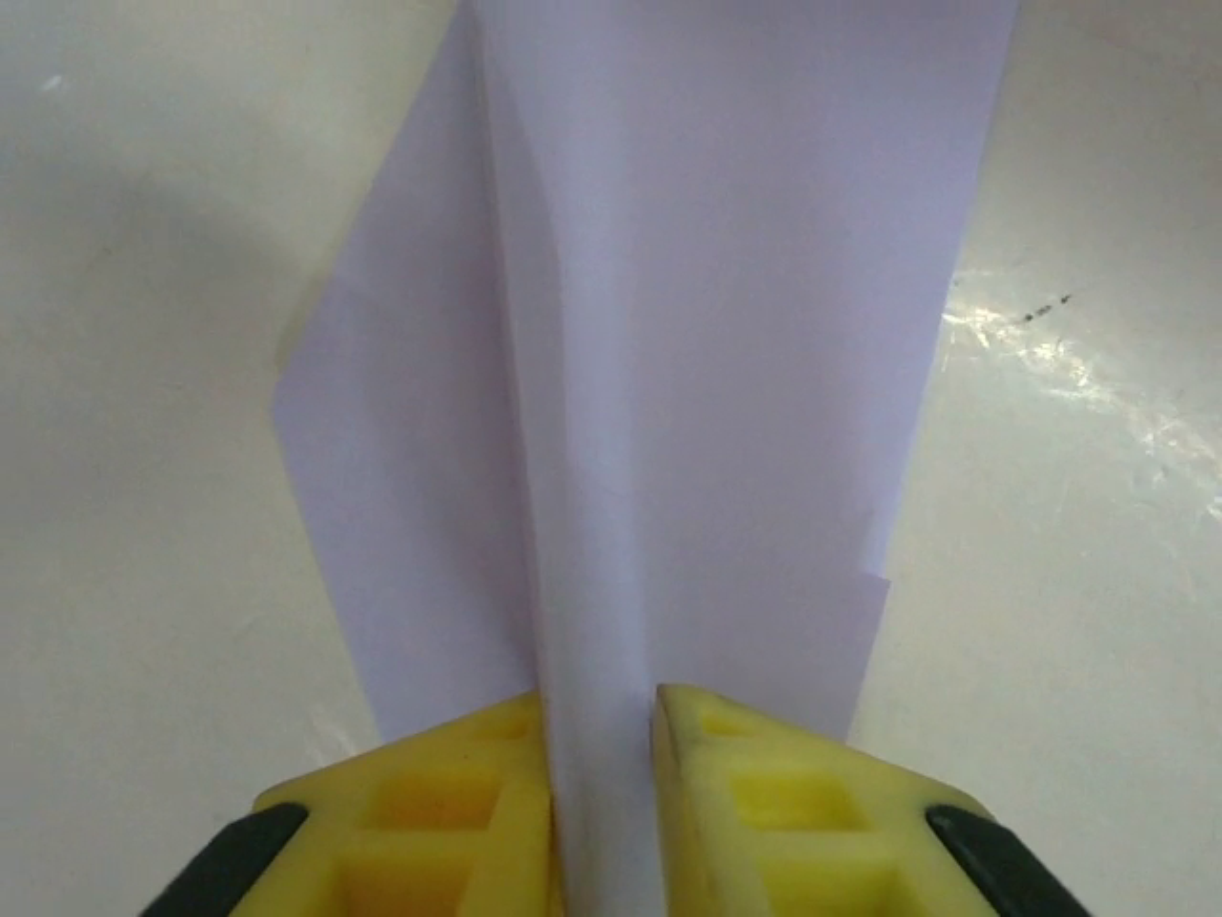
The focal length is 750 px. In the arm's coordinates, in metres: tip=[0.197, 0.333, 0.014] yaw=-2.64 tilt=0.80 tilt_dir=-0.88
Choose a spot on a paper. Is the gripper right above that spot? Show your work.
Paper: pixel (600, 392)
Spot straight below the gripper: (618, 726)
Offset right in the picture ≈ -0.003 m
Offset up in the picture ≈ 0.046 m
Picture right, in the arm's axes = (cos(yaw), sin(yaw)) = (cos(-2.64), sin(-2.64)) = (-0.877, -0.481)
Picture up, in the arm's axes = (-sin(yaw), cos(yaw)) = (0.481, -0.877)
Move = offset right · picture right + offset up · picture up = -0.003 · (-0.877, -0.481) + 0.046 · (0.481, -0.877) = (0.025, -0.039) m
Target = tip + move = (0.197, 0.333) + (0.025, -0.039) = (0.222, 0.294) m
Length of the move = √(0.025² + (-0.039)²) = 0.046 m
Lined up (within 0.02 m)? 0.046 ≥ 0.02, so no
